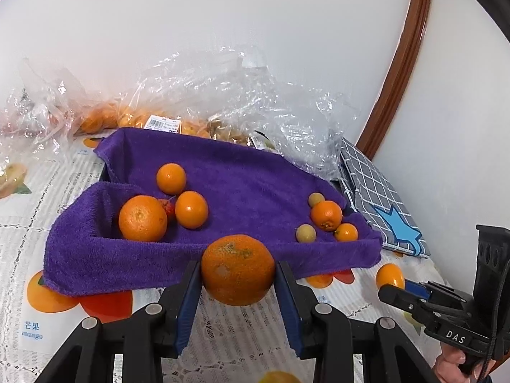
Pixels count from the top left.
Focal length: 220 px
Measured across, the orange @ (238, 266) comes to 1.5 inches.
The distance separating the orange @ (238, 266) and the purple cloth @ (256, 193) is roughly 8.0 inches.
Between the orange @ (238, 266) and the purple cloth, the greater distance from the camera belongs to the purple cloth.
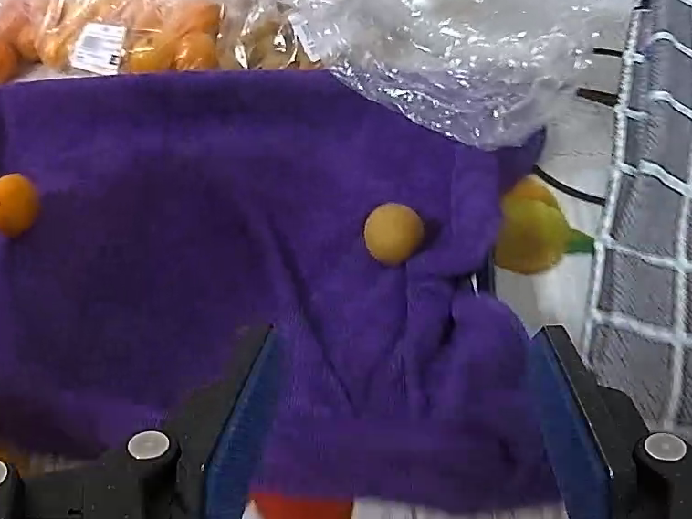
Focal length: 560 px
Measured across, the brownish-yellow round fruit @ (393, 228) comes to 1.1 inches.
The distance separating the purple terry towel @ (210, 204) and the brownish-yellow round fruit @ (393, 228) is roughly 4.1 inches.
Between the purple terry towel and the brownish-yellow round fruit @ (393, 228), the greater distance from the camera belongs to the purple terry towel.
